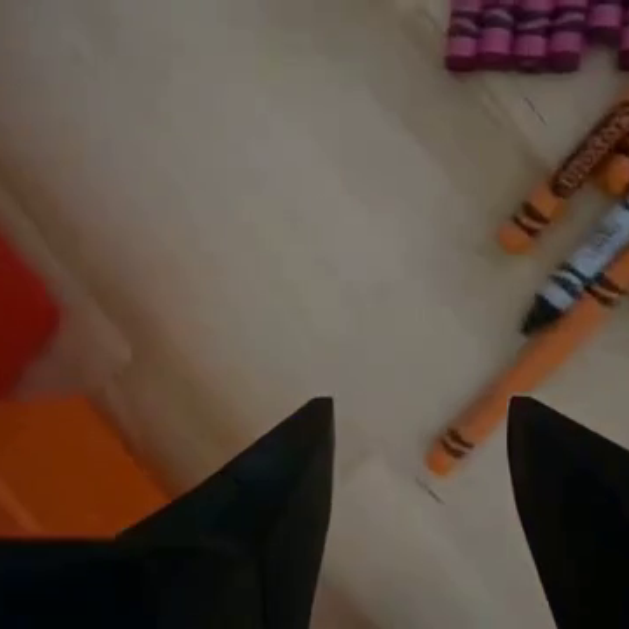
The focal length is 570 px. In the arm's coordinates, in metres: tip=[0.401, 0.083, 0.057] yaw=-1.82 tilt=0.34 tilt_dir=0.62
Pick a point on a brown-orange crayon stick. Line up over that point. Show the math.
Brown-orange crayon stick: pixel (544, 355)
Spot straight below the gripper: (461, 349)
Gap right in the image ≈ 0.024 m
Gap up in the image ≈ 0.001 m
Image right, in the arm's axes = (cos(yaw), sin(yaw)) = (cos(-1.82), sin(-1.82)) = (-0.247, -0.969)
Image up, in the arm's axes = (-sin(yaw), cos(yaw)) = (0.969, -0.247)
Move = gap right × image right + gap up × image up = 0.024 × (-0.247, -0.969) + 0.001 × (0.969, -0.247) = (-0.005, -0.024) m
Target = tip + move = (0.401, 0.083) + (-0.005, -0.024) = (0.396, 0.059) m
Length of the move = √((-0.005)² + (-0.024)²) = 0.025 m
Lined up to begin with (within 0.02 m)? 0.025 ≥ 0.02, so no
